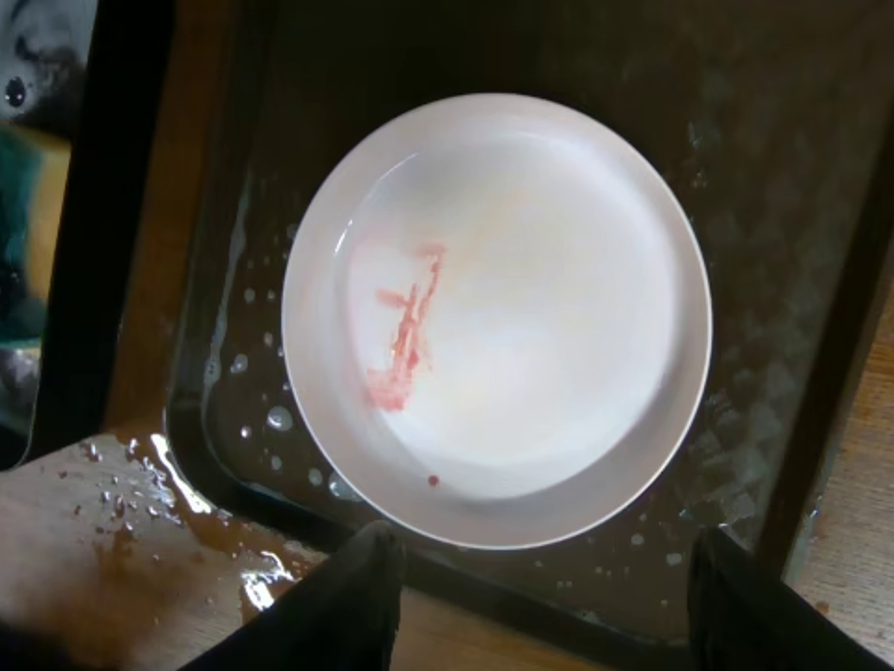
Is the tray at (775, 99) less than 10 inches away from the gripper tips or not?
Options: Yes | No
Yes
